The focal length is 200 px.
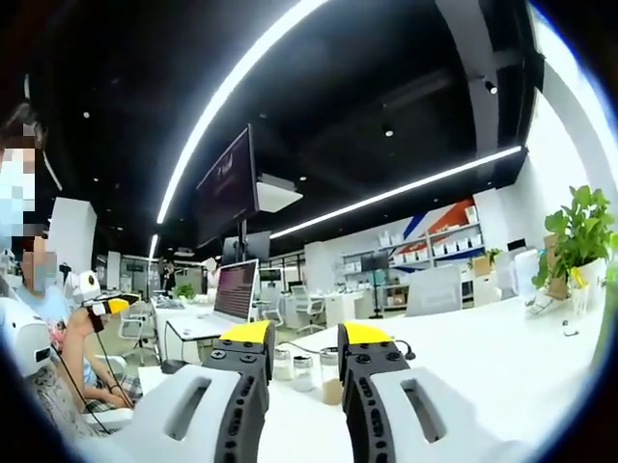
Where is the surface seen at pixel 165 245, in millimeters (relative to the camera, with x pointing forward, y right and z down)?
(4789, -4076, 449)

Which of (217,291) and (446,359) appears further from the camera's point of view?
(217,291)

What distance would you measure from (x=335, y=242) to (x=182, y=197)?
4211 millimetres

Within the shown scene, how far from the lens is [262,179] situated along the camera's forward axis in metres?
3.077

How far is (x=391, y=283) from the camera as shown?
4.932 metres

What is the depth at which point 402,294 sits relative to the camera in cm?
459.4

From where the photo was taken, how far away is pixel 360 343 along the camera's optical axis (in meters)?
0.078

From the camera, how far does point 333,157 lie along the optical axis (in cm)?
298.4

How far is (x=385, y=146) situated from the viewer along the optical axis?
2724mm

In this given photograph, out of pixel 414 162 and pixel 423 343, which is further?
pixel 414 162

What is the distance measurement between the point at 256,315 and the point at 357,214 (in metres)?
3.722

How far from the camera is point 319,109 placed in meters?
2.086

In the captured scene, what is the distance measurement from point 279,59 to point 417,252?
497.7 cm

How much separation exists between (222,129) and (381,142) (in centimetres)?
222.1

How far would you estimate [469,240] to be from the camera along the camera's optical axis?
363.2cm

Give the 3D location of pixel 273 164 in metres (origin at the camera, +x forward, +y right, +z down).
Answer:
(3.054, -0.532, -1.033)

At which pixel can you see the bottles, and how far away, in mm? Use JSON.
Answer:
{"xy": [303, 371], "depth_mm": 372}

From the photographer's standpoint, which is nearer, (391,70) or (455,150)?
(391,70)
